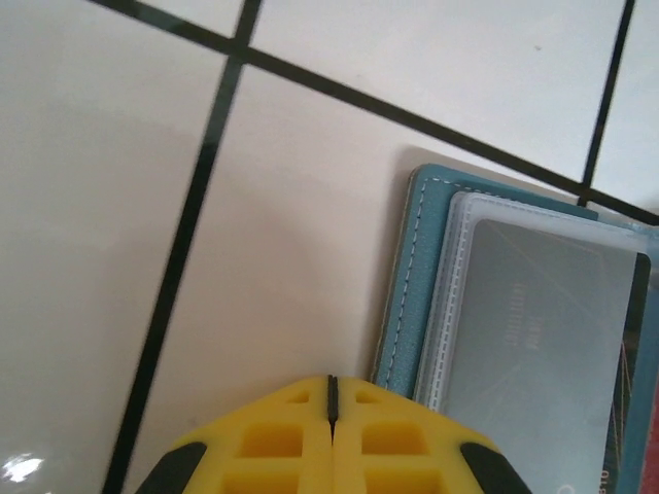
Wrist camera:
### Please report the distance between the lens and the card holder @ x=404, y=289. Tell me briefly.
I'd say 90 mm.

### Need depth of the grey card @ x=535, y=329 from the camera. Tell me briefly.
Maybe 95 mm.

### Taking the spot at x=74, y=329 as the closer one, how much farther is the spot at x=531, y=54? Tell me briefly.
Roughly 28 mm.

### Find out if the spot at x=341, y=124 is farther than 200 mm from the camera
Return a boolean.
False

